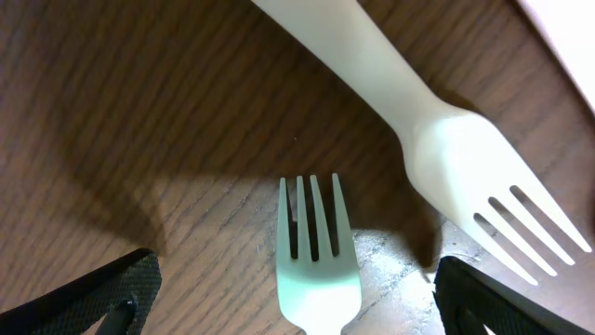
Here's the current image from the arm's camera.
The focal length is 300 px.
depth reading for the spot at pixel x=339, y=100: 8.2 cm
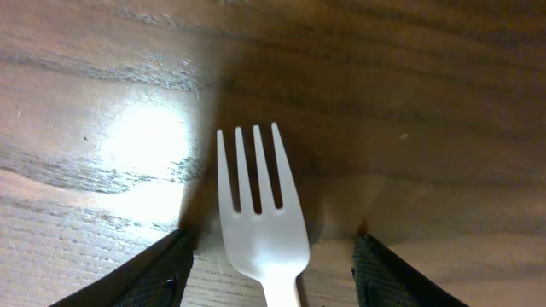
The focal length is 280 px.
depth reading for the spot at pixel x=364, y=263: 8.4 cm
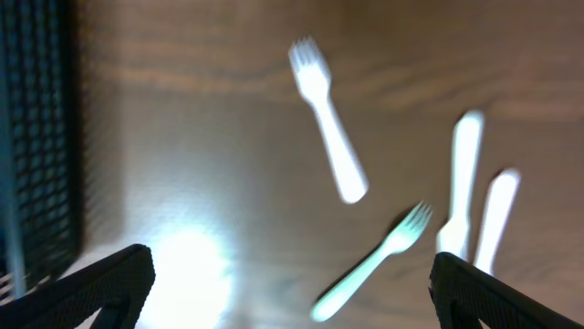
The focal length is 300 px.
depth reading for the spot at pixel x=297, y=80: 27.9 cm
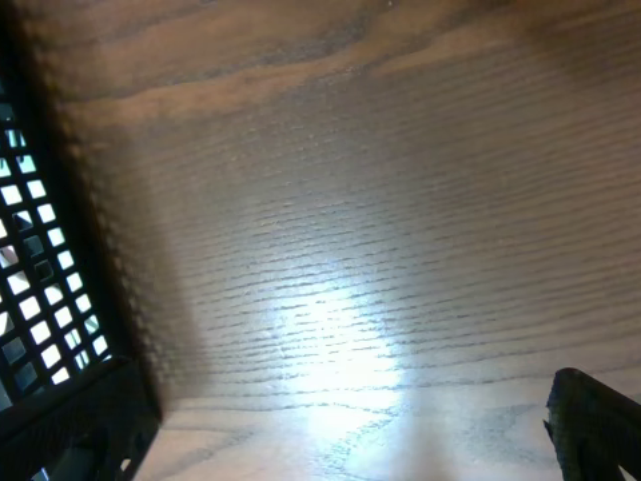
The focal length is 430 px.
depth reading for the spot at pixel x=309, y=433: 25.9 cm
